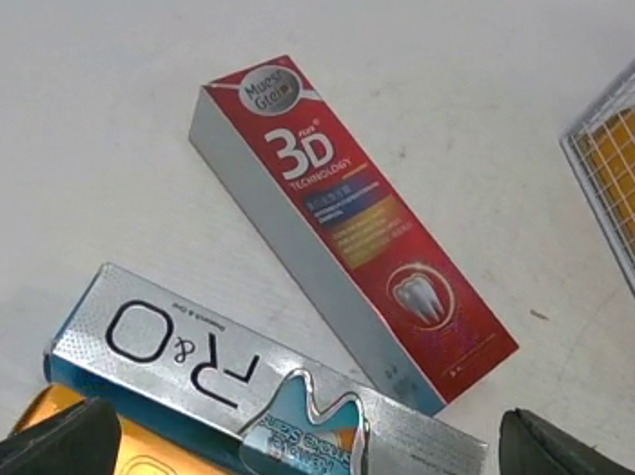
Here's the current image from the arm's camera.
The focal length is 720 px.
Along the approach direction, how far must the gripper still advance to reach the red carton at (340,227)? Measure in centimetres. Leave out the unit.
17.3
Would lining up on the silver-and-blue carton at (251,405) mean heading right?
no
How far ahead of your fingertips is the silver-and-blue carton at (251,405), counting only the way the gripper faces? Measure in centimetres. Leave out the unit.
8.1
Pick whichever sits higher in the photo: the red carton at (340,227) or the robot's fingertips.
the red carton at (340,227)
